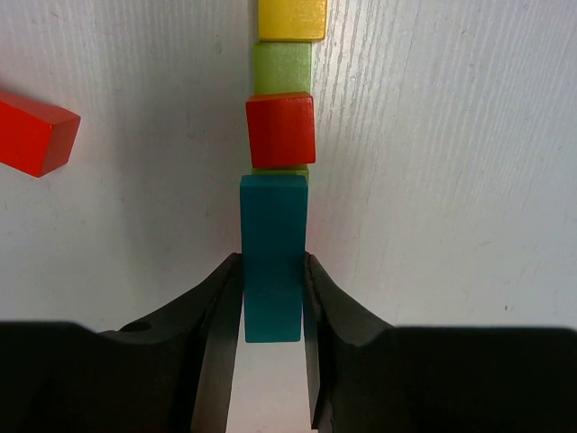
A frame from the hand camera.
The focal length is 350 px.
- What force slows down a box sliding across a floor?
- Friction between the box and the floor slows it down.
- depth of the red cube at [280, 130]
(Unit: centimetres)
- 13.2 centimetres.
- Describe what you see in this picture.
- A black gripper holds a teal block above a pale surface, near a line of red, light green and yellow blocks, with another red block off to the left.
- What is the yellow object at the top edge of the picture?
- It is a yellow block.
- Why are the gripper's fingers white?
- The gripper's fingers are actually black, not white.
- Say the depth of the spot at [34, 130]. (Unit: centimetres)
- 14.0 centimetres.
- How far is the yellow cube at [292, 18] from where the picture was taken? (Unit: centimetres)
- 12.8 centimetres.
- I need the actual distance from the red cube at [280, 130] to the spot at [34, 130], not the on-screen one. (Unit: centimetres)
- 10.0 centimetres.
